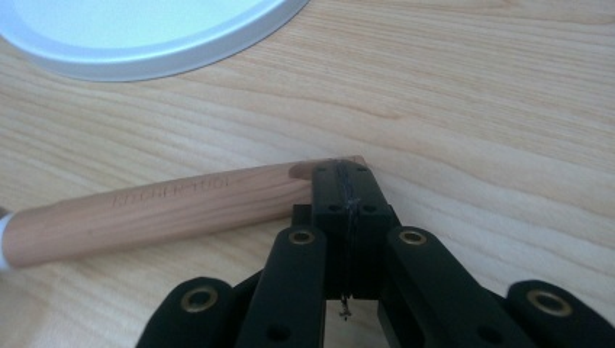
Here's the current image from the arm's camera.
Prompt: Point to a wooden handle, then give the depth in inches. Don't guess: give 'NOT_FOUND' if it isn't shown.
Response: (160, 208), 4.3 inches

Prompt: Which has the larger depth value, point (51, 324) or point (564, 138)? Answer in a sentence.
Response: Point (564, 138) is the more distant one.

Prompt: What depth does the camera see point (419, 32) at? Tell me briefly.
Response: Around 6.4 inches.

